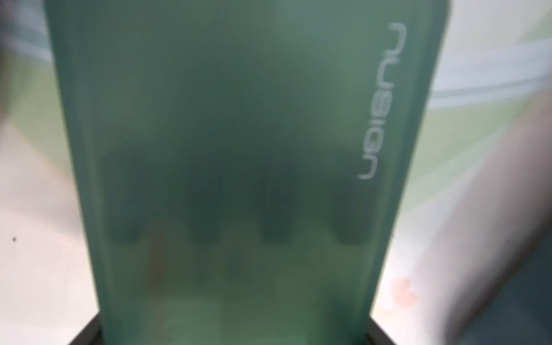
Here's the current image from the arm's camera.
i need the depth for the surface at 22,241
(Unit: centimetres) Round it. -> 9 cm.
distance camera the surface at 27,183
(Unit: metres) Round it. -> 0.08 m.
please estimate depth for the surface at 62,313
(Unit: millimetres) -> 102 mm.
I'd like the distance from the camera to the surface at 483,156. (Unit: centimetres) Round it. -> 11 cm.
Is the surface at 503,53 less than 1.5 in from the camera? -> No.
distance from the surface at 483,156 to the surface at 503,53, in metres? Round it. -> 0.03 m.
